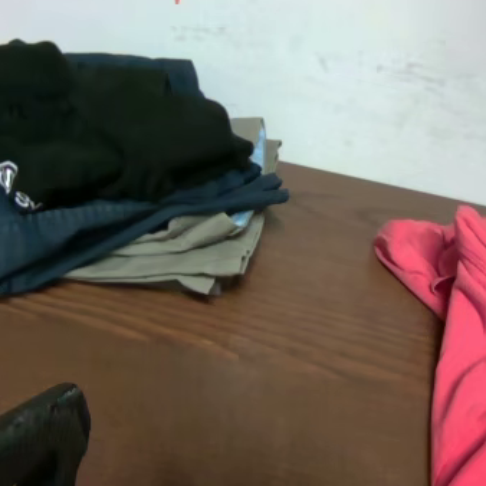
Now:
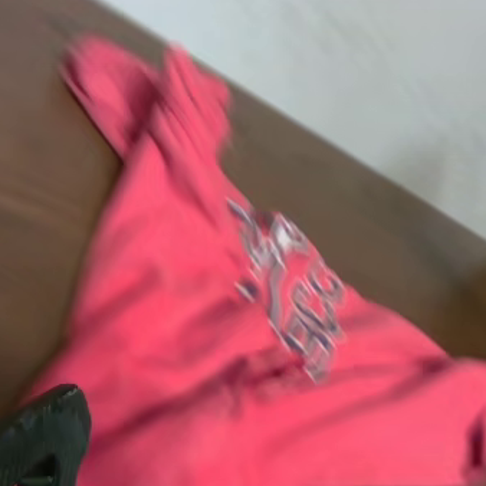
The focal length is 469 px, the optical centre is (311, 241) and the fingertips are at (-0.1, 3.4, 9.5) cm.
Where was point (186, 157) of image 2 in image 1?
out of view
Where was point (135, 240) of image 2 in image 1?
[470, 392]
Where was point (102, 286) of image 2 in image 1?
[453, 441]
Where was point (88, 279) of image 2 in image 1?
[439, 435]
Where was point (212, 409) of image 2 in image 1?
out of view
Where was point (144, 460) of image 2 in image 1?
out of view
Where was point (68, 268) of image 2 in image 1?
[421, 426]
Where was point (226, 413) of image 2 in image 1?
out of view
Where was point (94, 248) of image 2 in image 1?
[437, 404]
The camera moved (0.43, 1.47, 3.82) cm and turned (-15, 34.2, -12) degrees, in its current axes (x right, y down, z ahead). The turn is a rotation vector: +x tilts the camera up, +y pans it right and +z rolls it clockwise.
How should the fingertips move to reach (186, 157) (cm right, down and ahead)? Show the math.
In image 1: out of view, so can't triangulate
Depth by eye: about 32.6 cm
Right of the camera = (x - centre x) * depth / focal length = (186 - 311) * 32.6 / 469 = -8.7 cm
Down from the camera = (y - centre y) * depth / focal length = (157 - 241) * 32.6 / 469 = -5.8 cm
Offset = (right, down, depth) - fingertips = (-8.7, -5.8, 32.6) - (-0.1, 3.4, 9.5) = (-8.6, -9.2, 23.1) cm
If I closed now, would that point be between the fingertips? no
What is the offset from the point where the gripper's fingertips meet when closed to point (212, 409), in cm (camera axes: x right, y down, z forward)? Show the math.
In image 1: out of view, so can't triangulate
Depth by eye: about 24.3 cm
Right of the camera = (x - centre x) * depth / focal length = (212 - 311) * 24.3 / 469 = -5.1 cm
Down from the camera = (y - centre y) * depth / focal length = (409 - 241) * 24.3 / 469 = 8.7 cm
Offset = (right, down, depth) - fingertips = (-5.1, 8.7, 24.3) - (-0.1, 3.4, 9.5) = (-5.0, 5.3, 14.8) cm
If I closed now, would that point be between the fingertips? no
